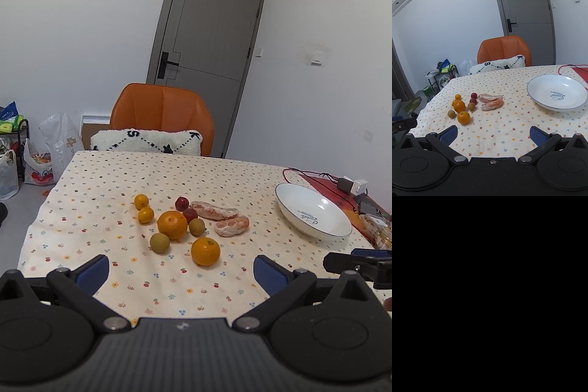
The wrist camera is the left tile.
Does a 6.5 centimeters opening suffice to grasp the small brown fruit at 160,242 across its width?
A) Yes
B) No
A) Yes
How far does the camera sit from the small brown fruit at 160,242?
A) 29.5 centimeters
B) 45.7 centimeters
A) 29.5 centimeters
